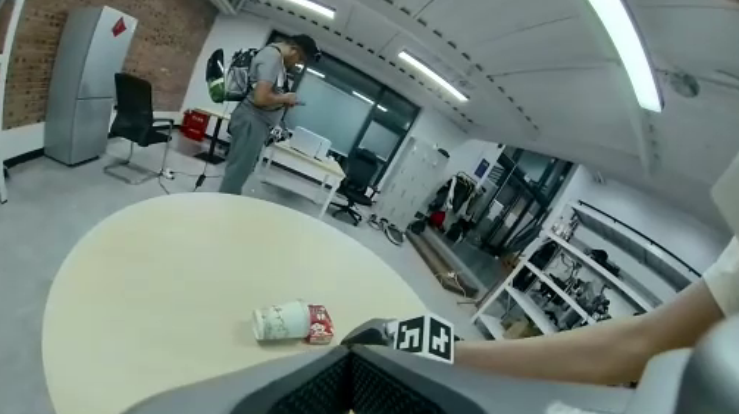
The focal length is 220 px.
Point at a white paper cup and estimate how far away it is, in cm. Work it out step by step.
Location: (288, 320)
Edge pixels: (252, 322), (308, 319)
Size in the image = sqrt((308 - 252)^2 + (322 - 319)^2) = 56 px
Physical size ≈ 9.9 cm
Distance from the camera = focal length * physical size / size in the image = 220 * 9.9 / 56 = 38.9 cm
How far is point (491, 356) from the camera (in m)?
0.265
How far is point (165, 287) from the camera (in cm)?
35.0
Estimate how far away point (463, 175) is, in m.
4.749
